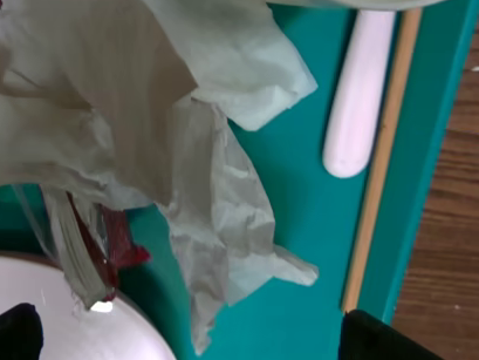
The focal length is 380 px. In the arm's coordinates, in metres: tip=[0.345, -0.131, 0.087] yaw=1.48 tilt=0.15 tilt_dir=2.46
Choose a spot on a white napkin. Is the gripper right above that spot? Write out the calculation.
White napkin: at (75, 117)
Going straight down, the gripper lands at: (179, 247)
Error right in the image ~ -0.029 m
Error up in the image ~ 0.047 m
Image right, in the arm's axes = (cos(yaw), sin(yaw)) = (cos(1.48), sin(1.48)) = (0.091, 0.996)
Image up, in the arm's axes = (-sin(yaw), cos(yaw)) = (-0.996, 0.091)
Move = error right * image right + error up * image up = -0.029 * (0.091, 0.996) + 0.047 * (-0.996, 0.091) = (-0.049, -0.025) m
Target = tip + move = (0.345, -0.131) + (-0.049, -0.025) = (0.296, -0.156) m
Length of the move = sqrt((-0.049)**2 + (-0.025)**2) = 0.055 m
Lined up (within 0.02 m)? 0.055 >= 0.02, so no
